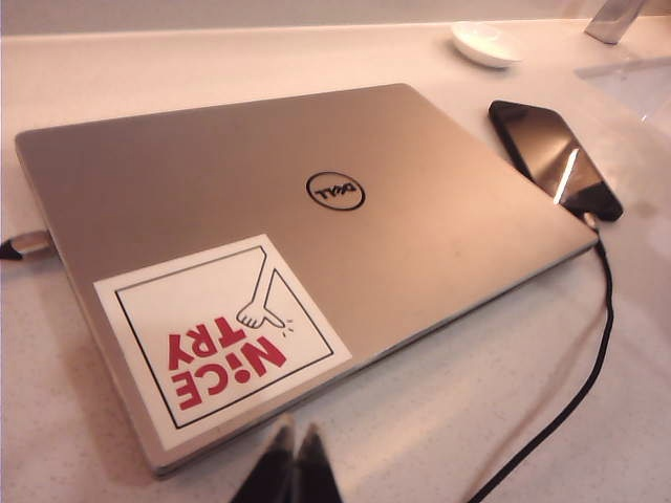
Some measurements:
Prompt: Estimate the true distance between the phone at (546, 152) and the red-and-white sticker at (220, 330). In cm, please. Leave out the unit.
Response: 35.7

Prompt: Distance of the small white dish at (493, 47) relative to the laptop at (255, 248) in cm? Leave out the unit.
Response: 50.5

Prompt: Would you mind estimating how wide the red-and-white sticker at (220, 330) is in cm? Leave out the unit.
Response: 9.0

Prompt: What's the depth to the red-and-white sticker at (220, 330) in cm? Leave out the unit.
Response: 22.3

